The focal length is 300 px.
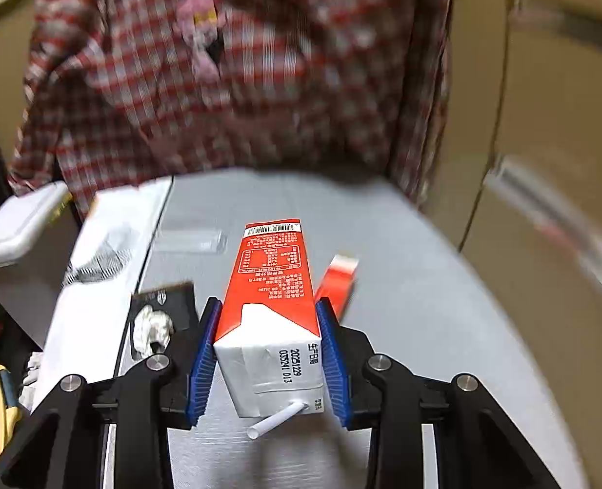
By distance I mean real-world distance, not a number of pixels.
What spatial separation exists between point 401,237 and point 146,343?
1.046 ft

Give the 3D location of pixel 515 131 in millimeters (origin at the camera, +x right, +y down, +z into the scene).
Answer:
(213, -105, 222)

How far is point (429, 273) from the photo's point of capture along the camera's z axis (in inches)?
12.82

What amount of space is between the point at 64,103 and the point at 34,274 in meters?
0.33

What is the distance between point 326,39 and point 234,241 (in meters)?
0.28

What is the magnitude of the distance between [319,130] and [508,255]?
0.35 meters

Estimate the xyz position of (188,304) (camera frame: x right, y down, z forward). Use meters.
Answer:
(-0.114, 0.062, 0.288)

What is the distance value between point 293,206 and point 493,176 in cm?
27.5

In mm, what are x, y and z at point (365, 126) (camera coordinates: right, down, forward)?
(94, -165, 393)

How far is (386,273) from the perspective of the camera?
32.7 centimetres

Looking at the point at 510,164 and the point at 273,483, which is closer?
the point at 273,483

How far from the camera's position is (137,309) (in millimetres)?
274

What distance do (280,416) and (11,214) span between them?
61.0cm

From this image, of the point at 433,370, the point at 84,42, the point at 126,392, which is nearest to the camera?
the point at 126,392

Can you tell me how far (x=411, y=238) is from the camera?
376mm

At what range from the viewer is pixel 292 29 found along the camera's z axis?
1.072 feet

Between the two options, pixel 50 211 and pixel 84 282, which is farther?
pixel 50 211

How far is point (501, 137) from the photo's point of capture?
243 mm

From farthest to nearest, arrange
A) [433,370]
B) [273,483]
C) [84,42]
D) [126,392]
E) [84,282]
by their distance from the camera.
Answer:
[84,42] > [84,282] > [433,370] > [273,483] > [126,392]

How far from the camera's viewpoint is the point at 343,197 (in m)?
0.46

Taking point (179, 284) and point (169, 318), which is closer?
point (169, 318)

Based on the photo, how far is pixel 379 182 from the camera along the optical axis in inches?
19.28

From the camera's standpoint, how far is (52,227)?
40.9cm
